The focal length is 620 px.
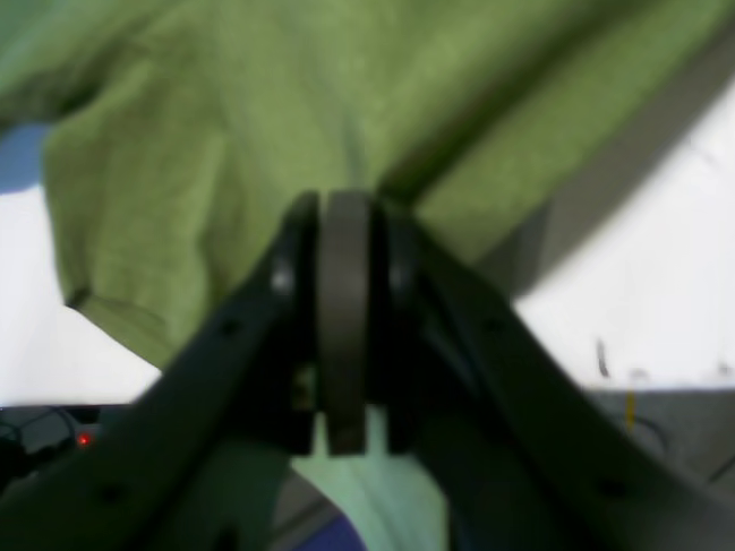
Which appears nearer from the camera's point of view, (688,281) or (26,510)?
(26,510)

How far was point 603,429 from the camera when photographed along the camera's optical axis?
0.066 metres

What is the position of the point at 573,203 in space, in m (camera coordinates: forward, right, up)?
(0.142, 0.047, 0.017)

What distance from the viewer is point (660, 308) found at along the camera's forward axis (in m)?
0.135

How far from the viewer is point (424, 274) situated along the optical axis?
0.313ft

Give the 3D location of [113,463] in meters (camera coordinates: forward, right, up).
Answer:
(0.062, -0.025, -0.019)

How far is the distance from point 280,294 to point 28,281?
192 millimetres

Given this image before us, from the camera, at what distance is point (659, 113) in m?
0.133

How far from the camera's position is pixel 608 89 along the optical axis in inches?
4.60

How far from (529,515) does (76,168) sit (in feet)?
0.512

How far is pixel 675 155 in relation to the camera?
132 mm

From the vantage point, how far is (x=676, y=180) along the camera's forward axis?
13.3 cm

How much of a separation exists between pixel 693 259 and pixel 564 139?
0.041 meters

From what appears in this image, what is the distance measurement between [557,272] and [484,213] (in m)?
0.033

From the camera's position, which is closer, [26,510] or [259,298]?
[26,510]

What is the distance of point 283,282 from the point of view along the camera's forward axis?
0.092 meters

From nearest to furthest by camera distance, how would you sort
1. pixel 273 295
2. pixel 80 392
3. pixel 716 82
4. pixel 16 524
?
pixel 16 524, pixel 273 295, pixel 716 82, pixel 80 392

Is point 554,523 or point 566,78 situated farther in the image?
point 566,78

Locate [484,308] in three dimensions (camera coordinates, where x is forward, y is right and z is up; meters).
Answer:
(0.087, 0.016, -0.005)

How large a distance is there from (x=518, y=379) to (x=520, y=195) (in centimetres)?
5.7

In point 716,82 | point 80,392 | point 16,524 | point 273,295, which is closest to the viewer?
point 16,524

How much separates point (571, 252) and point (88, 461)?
0.371ft

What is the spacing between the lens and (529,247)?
0.148 m
